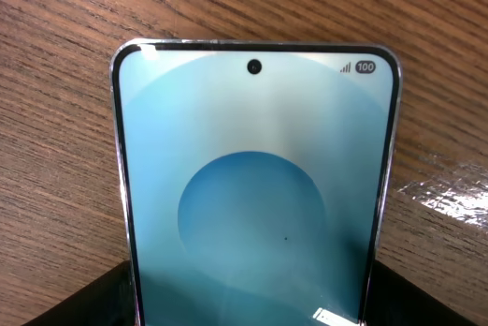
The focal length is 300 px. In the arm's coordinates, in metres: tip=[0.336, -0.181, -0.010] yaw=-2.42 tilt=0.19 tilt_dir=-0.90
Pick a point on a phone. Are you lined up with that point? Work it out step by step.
Phone: pixel (256, 121)
Going straight down, the gripper lands at: (250, 277)
Offset right in the picture ≈ 0.001 m
Offset up in the picture ≈ 0.050 m
Picture right, in the arm's axes = (cos(yaw), sin(yaw)) = (cos(-2.42), sin(-2.42)) = (-0.751, -0.661)
Picture up, in the arm's axes = (-sin(yaw), cos(yaw)) = (0.661, -0.751)
Move = offset right × picture right + offset up × picture up = 0.001 × (-0.751, -0.661) + 0.050 × (0.661, -0.751) = (0.032, -0.038) m
Goal = tip + move = (0.336, -0.181) + (0.032, -0.038) = (0.368, -0.219) m
Length of the move = √(0.032² + (-0.038)²) = 0.050 m
Lined up (within 0.02 m)? 0.050 ≥ 0.02, so no
